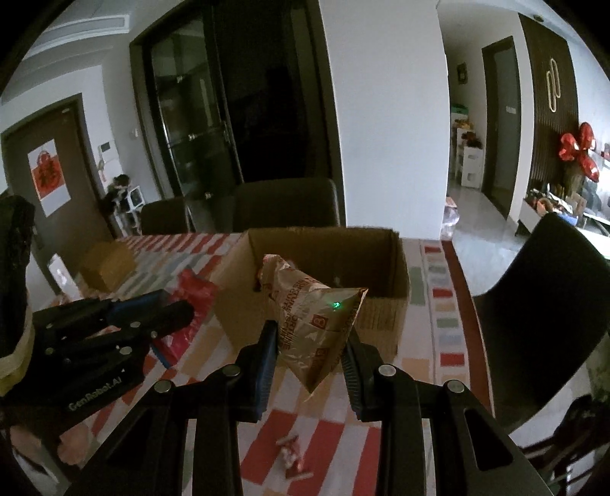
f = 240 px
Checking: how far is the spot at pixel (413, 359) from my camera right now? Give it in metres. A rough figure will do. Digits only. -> 0.30
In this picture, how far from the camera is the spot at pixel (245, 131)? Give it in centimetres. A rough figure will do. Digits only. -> 139
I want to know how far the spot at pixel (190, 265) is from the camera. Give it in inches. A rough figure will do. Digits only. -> 23
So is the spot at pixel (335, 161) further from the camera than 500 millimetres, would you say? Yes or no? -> yes
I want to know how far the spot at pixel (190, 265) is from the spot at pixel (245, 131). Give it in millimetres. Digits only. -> 1206
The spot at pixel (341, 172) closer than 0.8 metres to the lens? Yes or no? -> no
